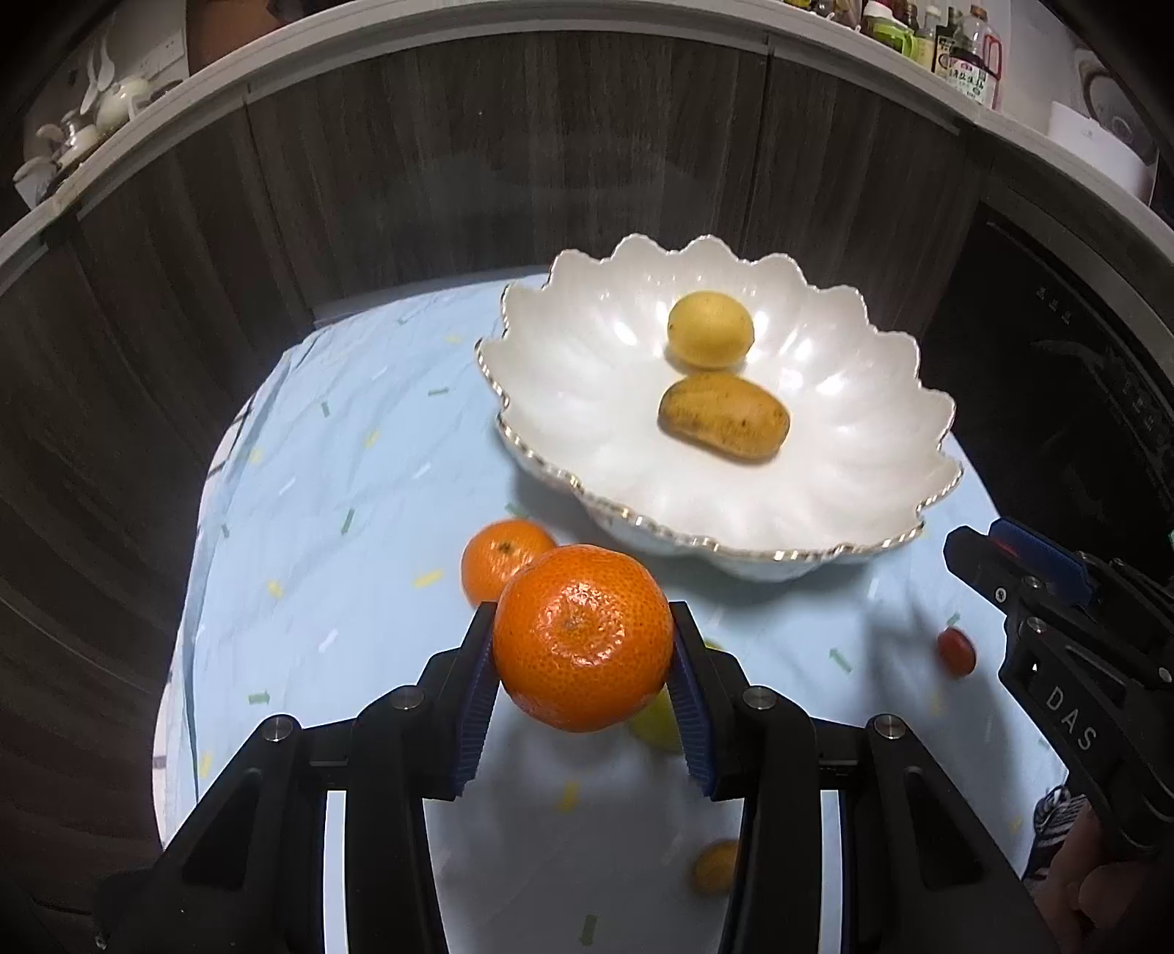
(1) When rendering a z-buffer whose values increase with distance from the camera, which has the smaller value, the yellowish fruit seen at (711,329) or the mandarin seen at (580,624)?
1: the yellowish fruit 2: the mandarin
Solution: 2: the mandarin
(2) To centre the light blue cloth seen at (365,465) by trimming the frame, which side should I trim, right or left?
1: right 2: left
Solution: 1: right
